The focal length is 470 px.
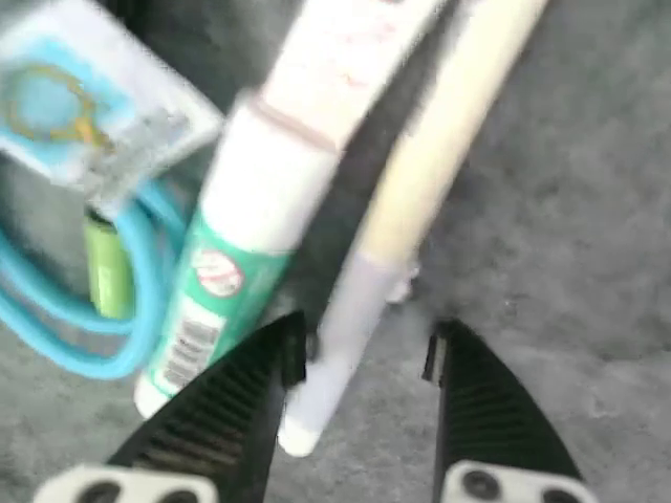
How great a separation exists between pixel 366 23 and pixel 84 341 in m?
0.11

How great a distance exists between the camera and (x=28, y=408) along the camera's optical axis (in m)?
0.15

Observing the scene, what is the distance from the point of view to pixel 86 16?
0.260ft

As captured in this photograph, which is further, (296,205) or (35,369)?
(35,369)

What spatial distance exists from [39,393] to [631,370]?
169 mm

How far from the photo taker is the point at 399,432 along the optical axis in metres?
0.14

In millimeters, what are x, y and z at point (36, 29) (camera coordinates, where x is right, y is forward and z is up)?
(-53, 81, 38)

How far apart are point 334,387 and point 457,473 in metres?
0.05

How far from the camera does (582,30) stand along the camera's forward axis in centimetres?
8.2

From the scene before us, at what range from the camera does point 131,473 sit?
7.4 centimetres

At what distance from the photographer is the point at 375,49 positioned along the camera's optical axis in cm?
7.8

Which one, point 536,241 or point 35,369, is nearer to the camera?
point 536,241

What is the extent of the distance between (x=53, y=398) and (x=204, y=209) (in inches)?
3.81

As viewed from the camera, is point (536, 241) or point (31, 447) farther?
point (31, 447)

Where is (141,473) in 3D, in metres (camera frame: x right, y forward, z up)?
(-0.032, 0.075, -0.035)

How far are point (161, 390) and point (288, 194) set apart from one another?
66 mm

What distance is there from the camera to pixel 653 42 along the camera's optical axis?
0.271 feet

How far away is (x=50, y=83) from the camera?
8.5 centimetres

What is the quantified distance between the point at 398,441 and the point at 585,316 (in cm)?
6.7

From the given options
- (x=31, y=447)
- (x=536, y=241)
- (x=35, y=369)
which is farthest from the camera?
(x=31, y=447)

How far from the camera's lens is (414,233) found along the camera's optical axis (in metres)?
0.10

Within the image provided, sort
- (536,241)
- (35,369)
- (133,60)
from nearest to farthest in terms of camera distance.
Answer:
(133,60) → (536,241) → (35,369)

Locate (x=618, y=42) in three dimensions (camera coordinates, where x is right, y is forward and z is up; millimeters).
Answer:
(48, 83, 37)
